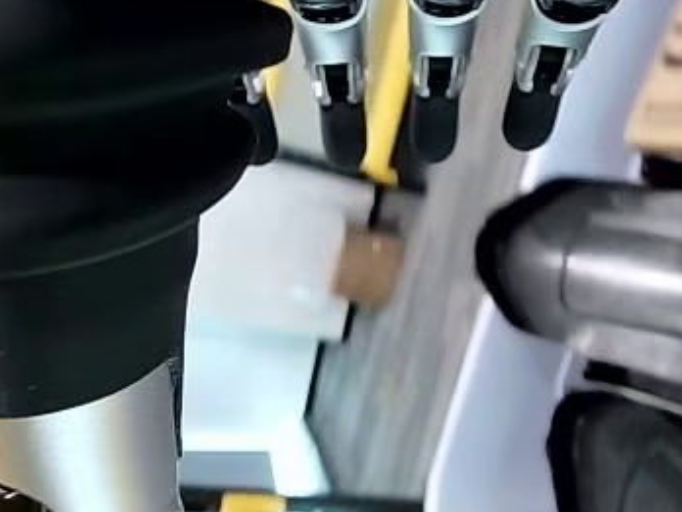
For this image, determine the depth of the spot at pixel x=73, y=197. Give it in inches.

3 in.

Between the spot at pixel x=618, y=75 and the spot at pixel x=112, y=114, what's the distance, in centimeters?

46 cm.

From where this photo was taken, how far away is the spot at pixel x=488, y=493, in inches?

20 in.

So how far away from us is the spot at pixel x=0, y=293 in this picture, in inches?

3 in.

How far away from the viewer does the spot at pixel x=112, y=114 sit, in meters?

0.07 m.

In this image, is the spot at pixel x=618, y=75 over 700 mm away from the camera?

No.

